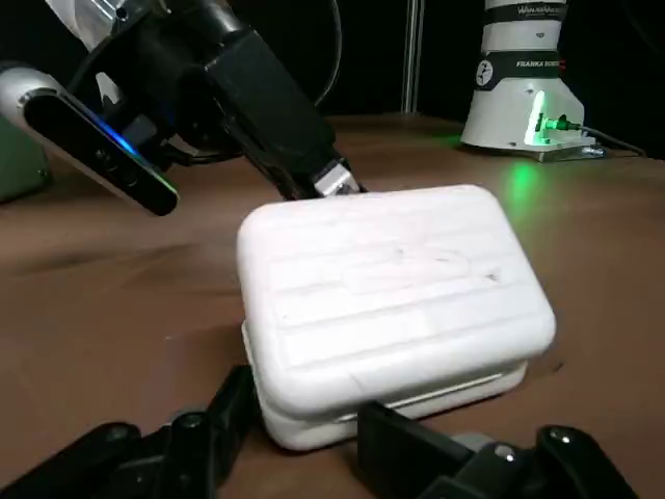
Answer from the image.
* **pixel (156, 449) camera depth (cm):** 10.3
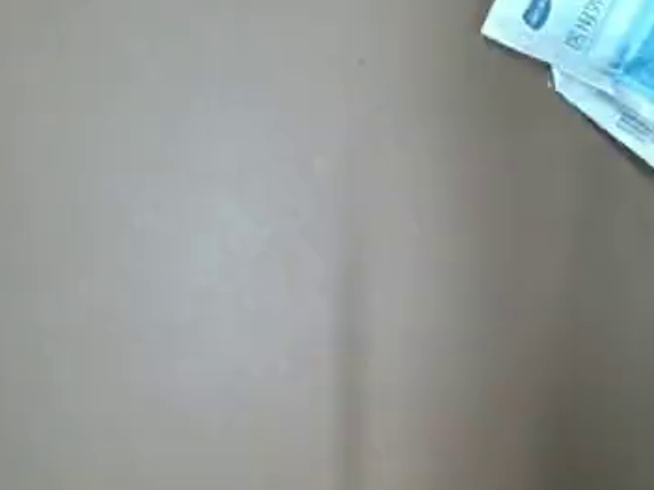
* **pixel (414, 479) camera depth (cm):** 61.7
